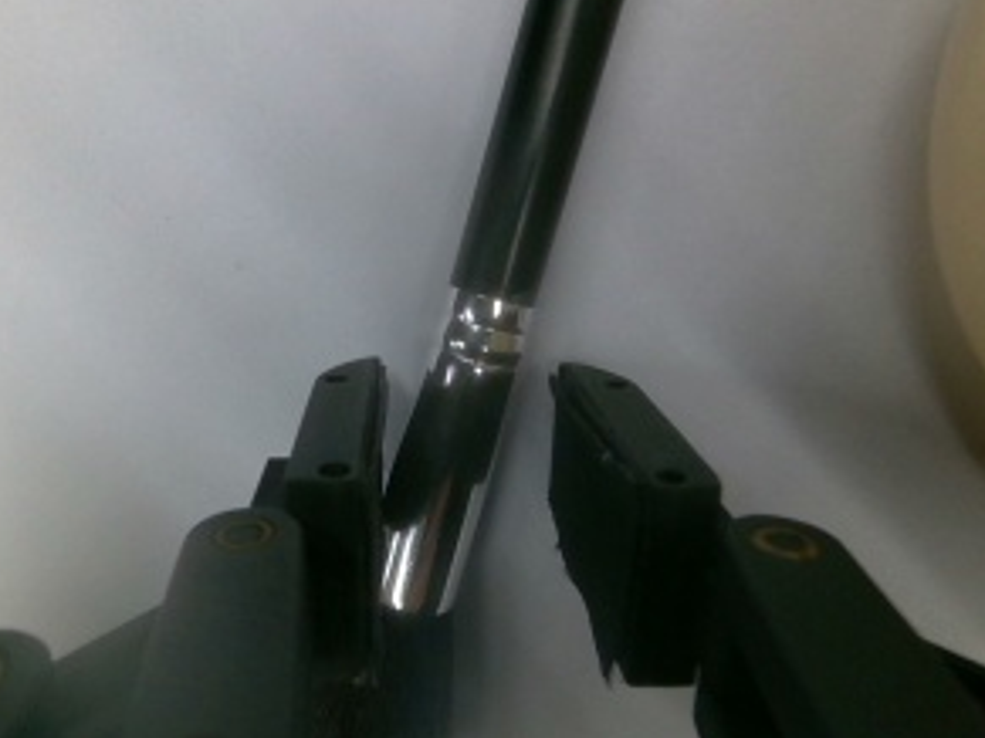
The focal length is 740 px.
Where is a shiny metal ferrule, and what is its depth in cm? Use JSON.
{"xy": [458, 465], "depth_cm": 8.8}
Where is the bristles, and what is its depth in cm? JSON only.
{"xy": [390, 729], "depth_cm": 9.2}
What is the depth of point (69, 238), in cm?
11.8
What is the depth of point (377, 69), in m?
0.10
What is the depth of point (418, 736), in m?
0.09
